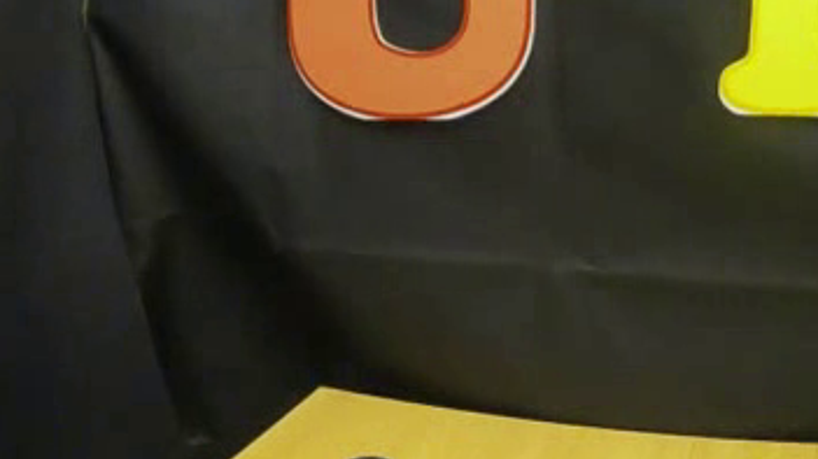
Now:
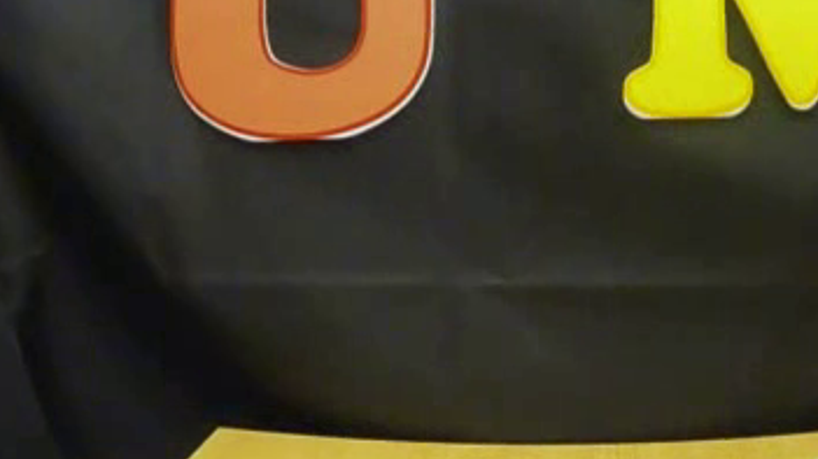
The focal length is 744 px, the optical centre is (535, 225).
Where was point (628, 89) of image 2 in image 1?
[725, 83]
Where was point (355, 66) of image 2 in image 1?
[459, 50]
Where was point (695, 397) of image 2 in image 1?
[778, 398]
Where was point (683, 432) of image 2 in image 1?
[764, 432]
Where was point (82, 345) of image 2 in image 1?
[203, 303]
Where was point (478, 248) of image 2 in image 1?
[574, 234]
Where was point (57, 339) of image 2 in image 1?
[180, 295]
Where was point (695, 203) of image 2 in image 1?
[790, 203]
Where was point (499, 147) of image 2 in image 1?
[598, 137]
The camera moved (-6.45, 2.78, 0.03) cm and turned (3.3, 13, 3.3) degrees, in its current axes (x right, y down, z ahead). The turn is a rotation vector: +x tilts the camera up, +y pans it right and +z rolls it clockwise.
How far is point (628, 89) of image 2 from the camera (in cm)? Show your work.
Same point in image 1: (725, 83)
Lens distortion: too large to triangulate
Depth ≈ 60.7 cm
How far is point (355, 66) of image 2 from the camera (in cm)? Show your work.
Same point in image 1: (459, 50)
Lens distortion: too large to triangulate
Depth ≈ 63.6 cm
